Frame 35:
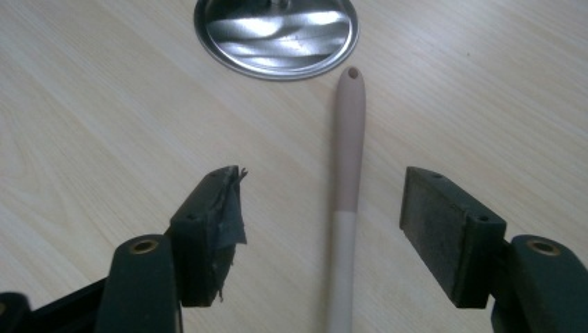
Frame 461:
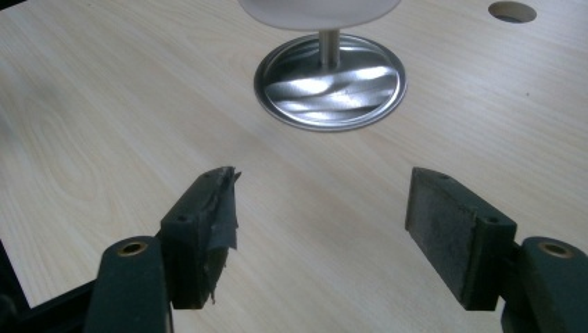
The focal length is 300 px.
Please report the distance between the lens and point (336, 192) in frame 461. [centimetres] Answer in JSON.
{"result_cm": 22.3}

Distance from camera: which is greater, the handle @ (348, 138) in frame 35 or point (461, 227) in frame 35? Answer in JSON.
{"result": "handle @ (348, 138) in frame 35"}

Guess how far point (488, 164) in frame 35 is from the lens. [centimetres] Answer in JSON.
{"result_cm": 23.0}

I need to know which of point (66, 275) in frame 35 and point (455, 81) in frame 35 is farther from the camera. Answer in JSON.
{"result": "point (455, 81) in frame 35"}

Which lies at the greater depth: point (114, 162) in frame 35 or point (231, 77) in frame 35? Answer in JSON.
{"result": "point (231, 77) in frame 35"}

